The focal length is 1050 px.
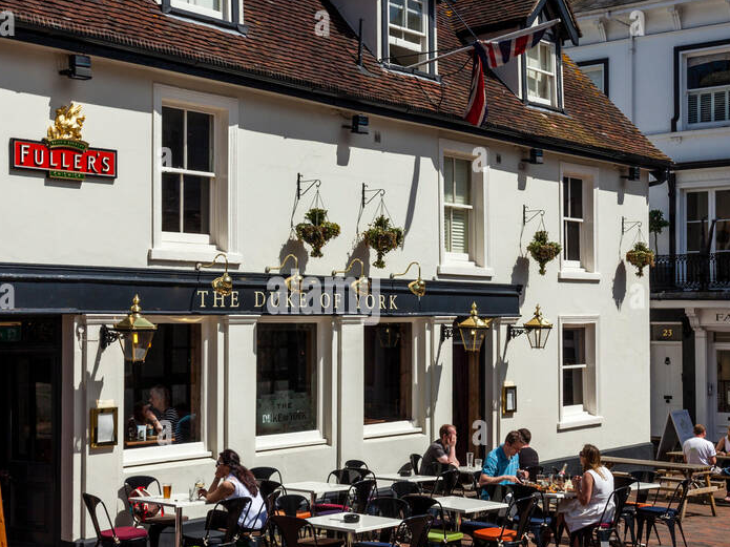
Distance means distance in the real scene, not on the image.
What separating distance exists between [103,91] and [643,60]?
61.1ft

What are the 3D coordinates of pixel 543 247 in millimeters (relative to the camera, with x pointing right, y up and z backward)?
(3185, 457, -18985)

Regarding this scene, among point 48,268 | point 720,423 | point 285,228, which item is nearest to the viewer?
point 48,268

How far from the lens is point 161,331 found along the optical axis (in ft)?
45.1

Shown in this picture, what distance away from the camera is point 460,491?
1622 cm

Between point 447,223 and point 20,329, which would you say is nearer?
point 20,329

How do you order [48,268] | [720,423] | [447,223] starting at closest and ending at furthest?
[48,268] → [447,223] → [720,423]

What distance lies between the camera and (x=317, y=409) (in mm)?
15622

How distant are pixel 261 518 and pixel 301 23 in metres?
8.20

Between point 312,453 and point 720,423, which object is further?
point 720,423

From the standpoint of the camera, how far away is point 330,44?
1680 centimetres

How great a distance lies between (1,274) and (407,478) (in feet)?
22.4

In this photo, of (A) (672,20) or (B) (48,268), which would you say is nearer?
(B) (48,268)

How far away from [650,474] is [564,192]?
224 inches

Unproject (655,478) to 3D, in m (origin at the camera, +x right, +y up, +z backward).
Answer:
(5.43, -3.83, -19.60)

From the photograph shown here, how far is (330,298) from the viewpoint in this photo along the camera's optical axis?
15.5 meters

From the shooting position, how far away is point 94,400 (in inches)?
491

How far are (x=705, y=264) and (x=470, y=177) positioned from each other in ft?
33.9

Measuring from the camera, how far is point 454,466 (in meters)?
15.5

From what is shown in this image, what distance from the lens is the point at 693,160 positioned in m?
27.0

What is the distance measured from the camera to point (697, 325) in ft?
87.1

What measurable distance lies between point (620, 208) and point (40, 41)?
44.1ft

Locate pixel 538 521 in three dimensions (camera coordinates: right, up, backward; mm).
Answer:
(2213, -3166, -13316)
